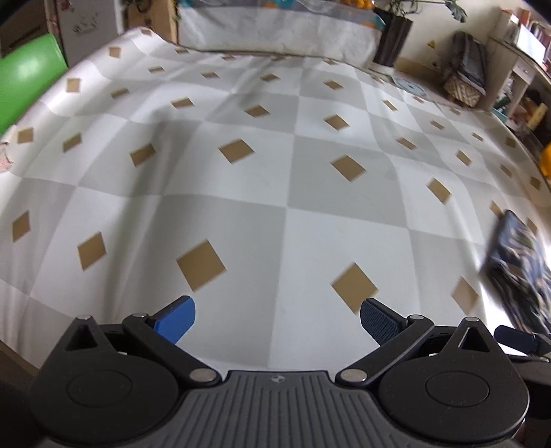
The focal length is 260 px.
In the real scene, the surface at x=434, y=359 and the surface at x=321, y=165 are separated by 33.6 centimetres, point to point.
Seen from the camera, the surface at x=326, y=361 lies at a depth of 22.7 centimetres.
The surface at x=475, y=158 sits 50.5 centimetres from the camera.
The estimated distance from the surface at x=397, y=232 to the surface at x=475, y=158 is 45.8 centimetres.
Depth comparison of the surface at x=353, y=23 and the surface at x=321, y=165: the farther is the surface at x=353, y=23.
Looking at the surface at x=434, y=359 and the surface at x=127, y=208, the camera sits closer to the surface at x=434, y=359.
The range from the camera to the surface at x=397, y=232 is 31.7 centimetres.
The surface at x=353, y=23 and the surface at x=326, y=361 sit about 167.4 centimetres from each other.
